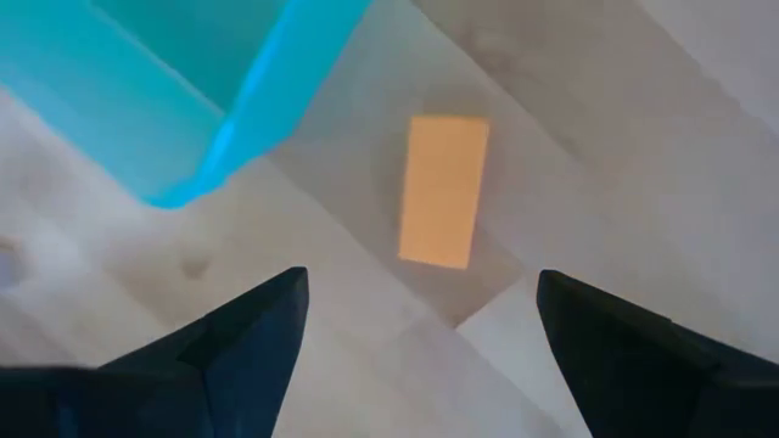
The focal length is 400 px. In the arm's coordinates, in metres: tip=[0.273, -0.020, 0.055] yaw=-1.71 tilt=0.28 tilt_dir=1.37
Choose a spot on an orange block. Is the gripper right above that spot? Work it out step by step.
Orange block: pixel (444, 190)
Going straight down, the gripper lands at: (454, 214)
Gap right in the picture: about -0.004 m
Gap up in the picture: about 0.010 m
Picture right, in the arm's axes = (cos(yaw), sin(yaw)) = (cos(-1.71), sin(-1.71)) = (-0.139, -0.990)
Picture up, in the arm's axes = (-sin(yaw), cos(yaw)) = (0.990, -0.139)
Move = gap right * picture right + gap up * picture up = -0.004 * (-0.139, -0.990) + 0.010 * (0.990, -0.139) = (0.010, 0.003) m
Target = tip + move = (0.273, -0.020) + (0.010, 0.003) = (0.283, -0.017) m
Length of the move = sqrt(0.010^2 + 0.003^2) = 0.010 m
Lined up (within 0.02 m)? 0.010 < 0.02, so yes
